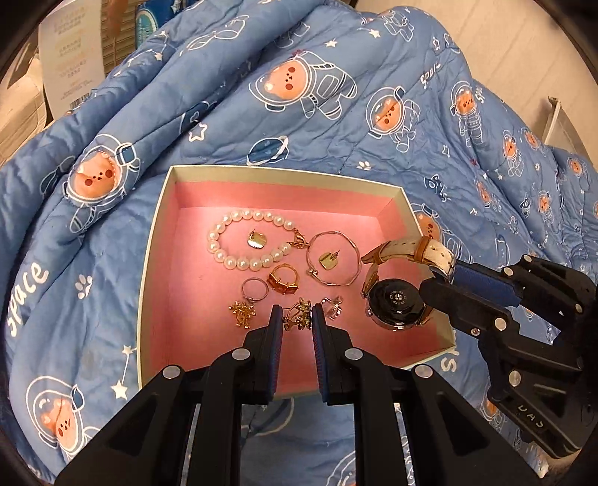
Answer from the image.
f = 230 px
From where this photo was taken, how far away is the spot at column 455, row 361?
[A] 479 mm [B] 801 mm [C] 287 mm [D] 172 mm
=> D
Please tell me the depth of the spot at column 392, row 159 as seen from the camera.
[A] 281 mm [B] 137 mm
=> A
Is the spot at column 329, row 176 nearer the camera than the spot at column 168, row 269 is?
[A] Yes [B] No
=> B
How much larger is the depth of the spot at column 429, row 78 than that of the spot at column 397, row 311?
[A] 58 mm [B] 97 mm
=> B
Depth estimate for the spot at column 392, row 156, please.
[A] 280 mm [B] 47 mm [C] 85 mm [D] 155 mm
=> A
